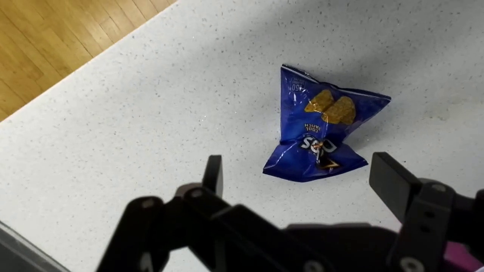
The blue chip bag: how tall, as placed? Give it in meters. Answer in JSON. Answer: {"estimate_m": 0.066}
